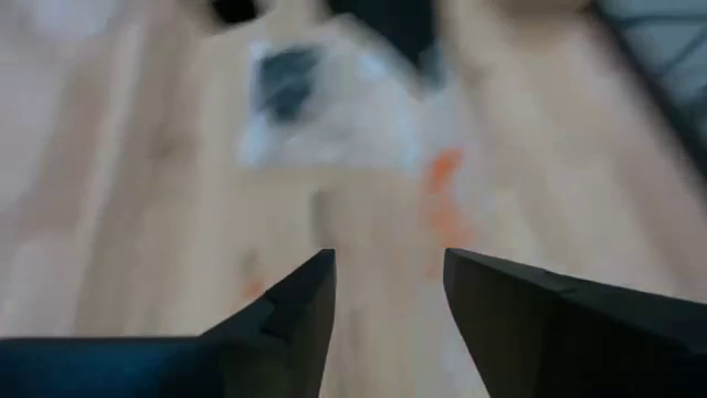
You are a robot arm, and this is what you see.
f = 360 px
(1) From the camera's viewpoint, is the spot at column 232, row 272 closer in than the spot at column 613, row 149? (yes/no)
Solution: yes
(2) How far back from the lens is the spot at column 260, row 104? Measure in inches.
Solution: 13 inches
(3) How far back from the lens is the spot at column 558, row 170? Measure in inches.
Solution: 13 inches
(4) Estimate depth: the spot at column 168, row 131. Measure in inches.
Solution: 13 inches
(5) Is the spot at column 434, row 163 further back in the scene than the spot at column 126, row 274? (yes/no)
Solution: yes
